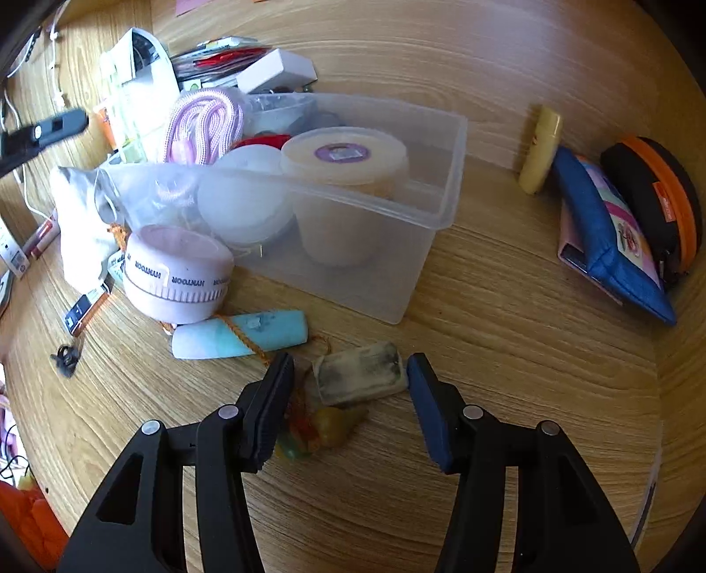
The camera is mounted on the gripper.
**Question:** Camera distance of the point at (453, 370)? Answer in a sentence.
**Answer:** From the viewpoint of this photo, the point at (453, 370) is 128 millimeters away.

**Question:** Is the point at (558, 232) or the point at (392, 363) the nearer one? Answer in a sentence.
**Answer:** Of the point at (392, 363) and the point at (558, 232), the one nearer the lens is the point at (392, 363).

**Question:** Does the point at (327, 459) appear closer to the camera than the point at (264, 358) in this picture? Yes or no?
**Answer:** yes

